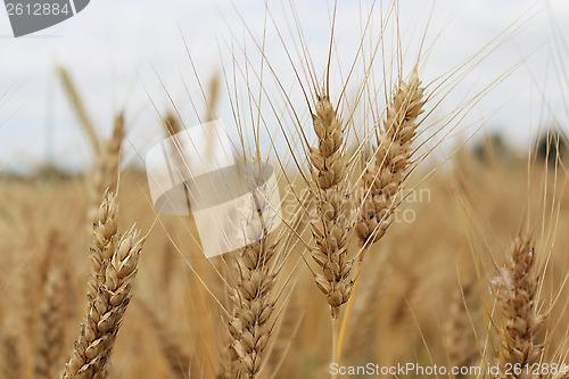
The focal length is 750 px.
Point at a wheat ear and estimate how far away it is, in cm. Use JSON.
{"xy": [385, 174], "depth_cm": 30.3}
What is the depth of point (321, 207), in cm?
28.9
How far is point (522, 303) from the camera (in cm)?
28.7
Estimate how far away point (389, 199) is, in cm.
30.0
